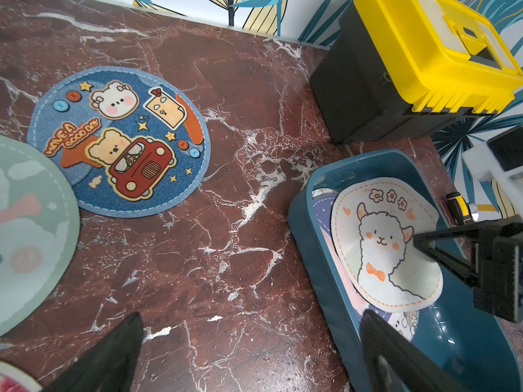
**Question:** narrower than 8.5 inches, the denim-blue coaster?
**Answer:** yes

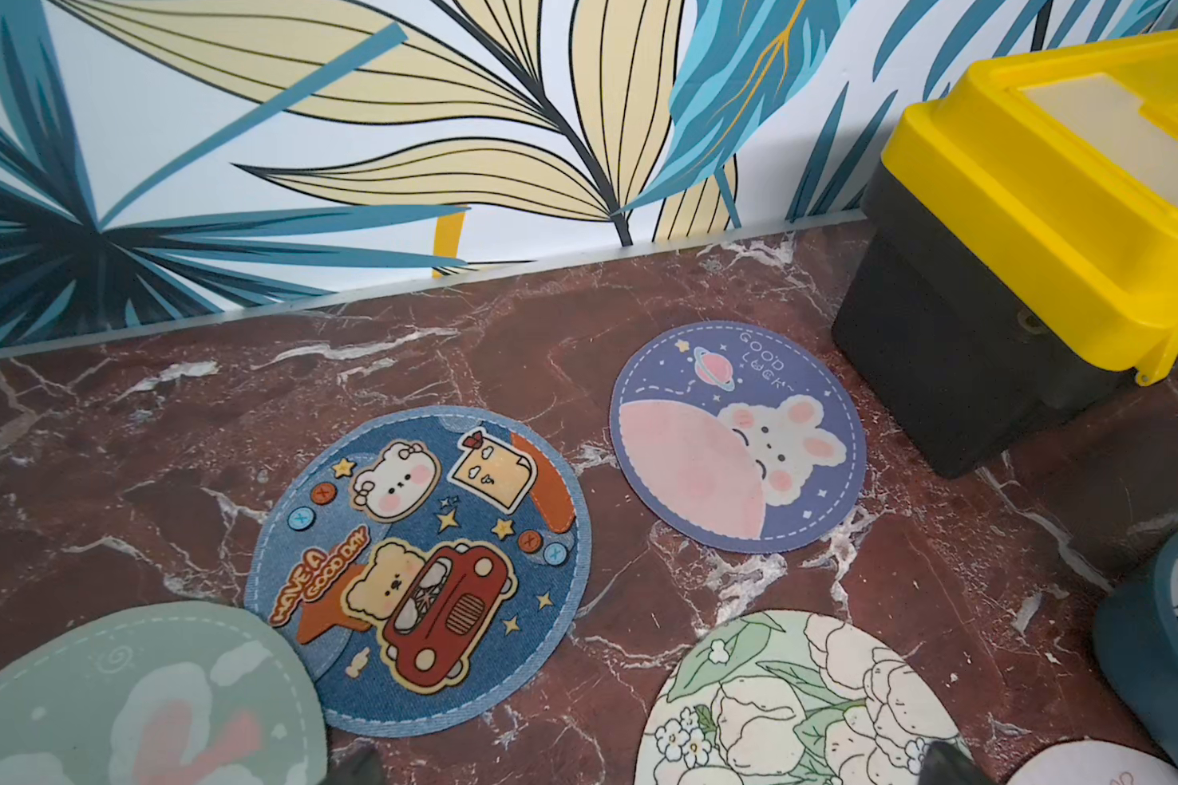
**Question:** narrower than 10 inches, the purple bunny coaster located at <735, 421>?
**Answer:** yes

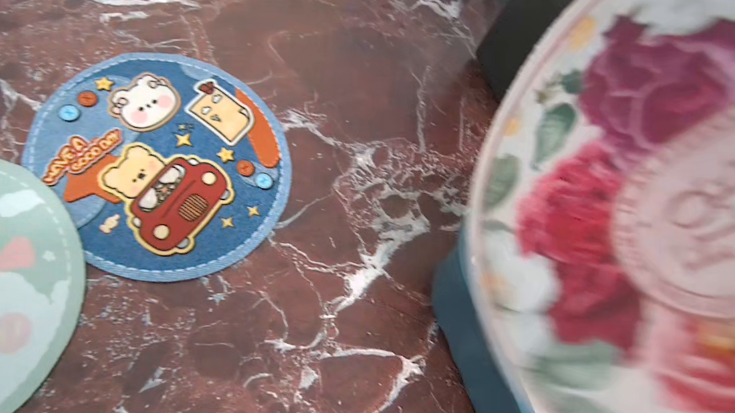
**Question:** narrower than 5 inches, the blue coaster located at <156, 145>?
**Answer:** no

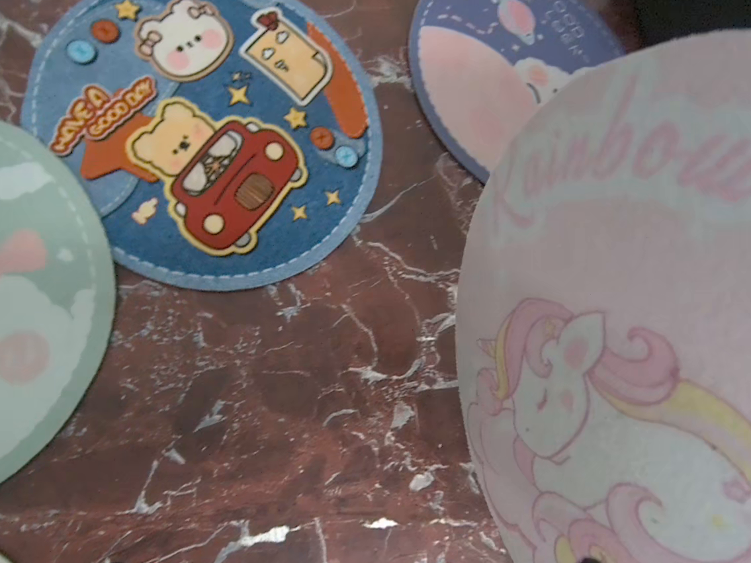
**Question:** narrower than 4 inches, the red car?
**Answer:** yes

